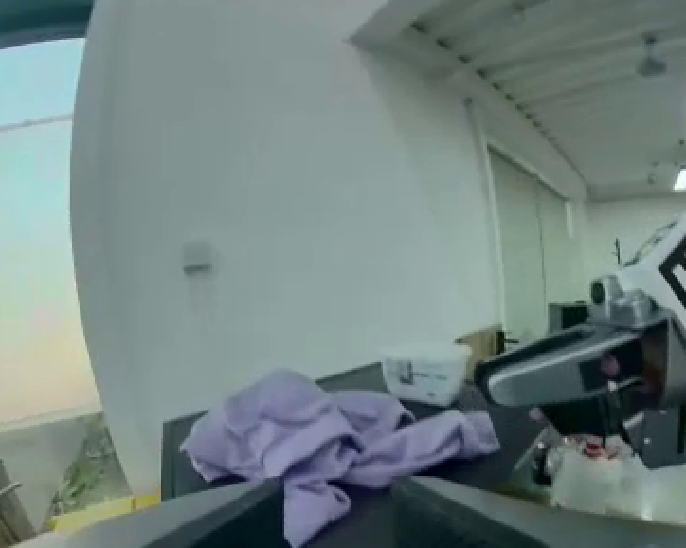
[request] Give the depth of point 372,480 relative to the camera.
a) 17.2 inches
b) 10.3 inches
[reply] b) 10.3 inches
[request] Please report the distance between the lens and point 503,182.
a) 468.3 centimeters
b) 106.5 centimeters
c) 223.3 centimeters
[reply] c) 223.3 centimeters
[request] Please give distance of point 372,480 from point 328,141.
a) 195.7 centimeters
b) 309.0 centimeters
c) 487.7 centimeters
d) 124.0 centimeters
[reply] d) 124.0 centimeters
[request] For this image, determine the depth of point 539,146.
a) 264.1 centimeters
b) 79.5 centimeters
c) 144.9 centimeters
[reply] a) 264.1 centimeters
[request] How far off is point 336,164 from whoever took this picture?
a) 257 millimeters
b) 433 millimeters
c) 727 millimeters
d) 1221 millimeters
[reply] d) 1221 millimeters
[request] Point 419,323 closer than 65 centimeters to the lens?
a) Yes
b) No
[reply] b) No
